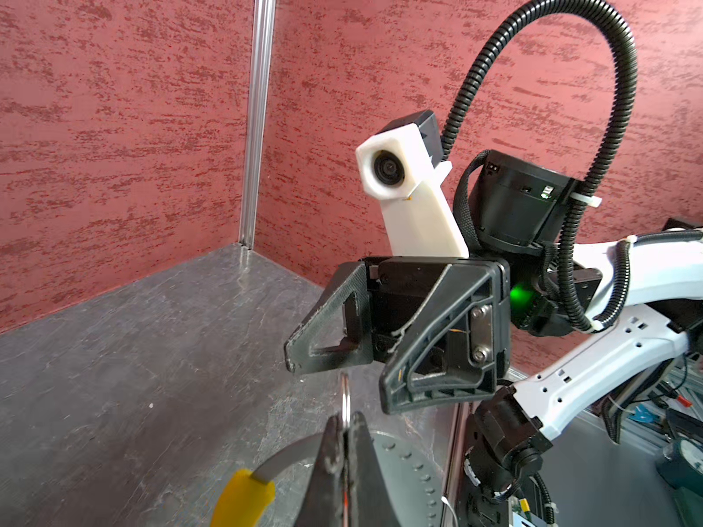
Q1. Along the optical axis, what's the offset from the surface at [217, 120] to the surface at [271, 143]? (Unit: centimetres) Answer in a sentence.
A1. The additional distance from the camera to the surface at [271, 143], beyond the surface at [217, 120], is 12 cm.

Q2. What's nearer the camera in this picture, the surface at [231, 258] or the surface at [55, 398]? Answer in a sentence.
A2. In the depth comparison of the surface at [231, 258] and the surface at [55, 398], the closer one is the surface at [55, 398].

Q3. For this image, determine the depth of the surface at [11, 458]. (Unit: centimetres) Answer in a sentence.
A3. The estimated depth of the surface at [11, 458] from the camera is 35 cm.

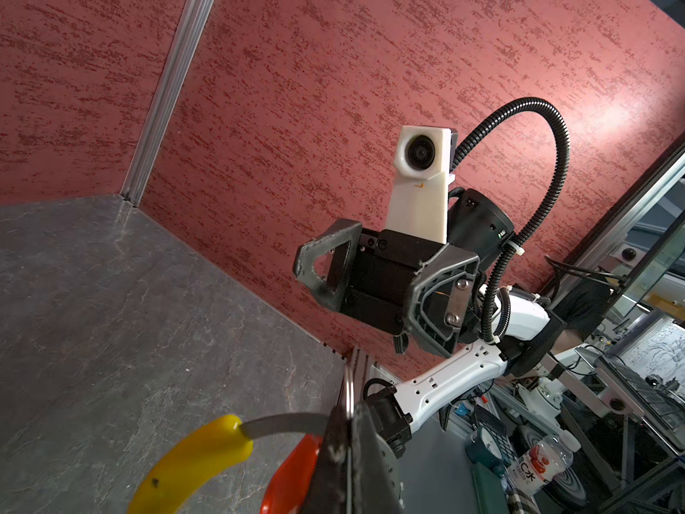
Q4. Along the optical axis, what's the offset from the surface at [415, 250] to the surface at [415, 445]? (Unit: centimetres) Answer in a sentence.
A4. The additional distance from the camera to the surface at [415, 445], beyond the surface at [415, 250], is 44 cm.

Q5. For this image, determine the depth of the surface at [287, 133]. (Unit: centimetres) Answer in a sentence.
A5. The estimated depth of the surface at [287, 133] from the camera is 70 cm.

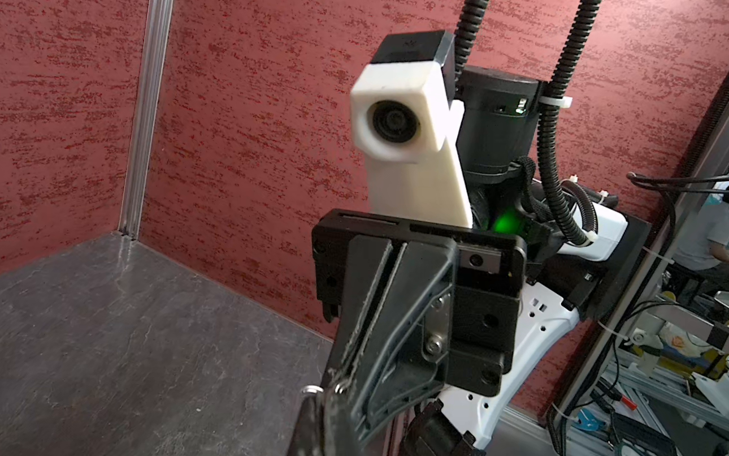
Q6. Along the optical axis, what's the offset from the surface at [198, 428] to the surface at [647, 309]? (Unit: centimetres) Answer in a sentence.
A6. The additional distance from the camera to the surface at [647, 309], beyond the surface at [198, 428], is 18 cm.

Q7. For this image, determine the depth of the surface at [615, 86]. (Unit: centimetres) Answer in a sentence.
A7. The estimated depth of the surface at [615, 86] from the camera is 65 cm.

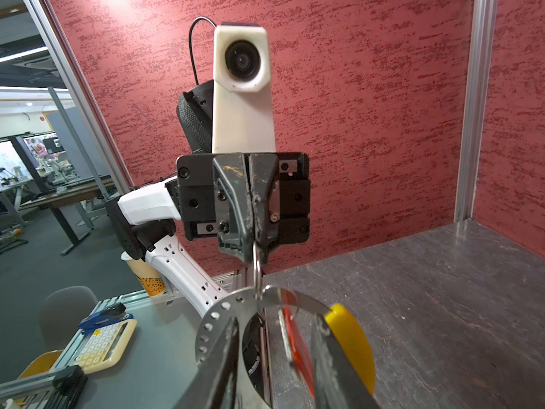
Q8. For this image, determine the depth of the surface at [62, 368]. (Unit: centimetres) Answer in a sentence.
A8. The estimated depth of the surface at [62, 368] from the camera is 60 cm.

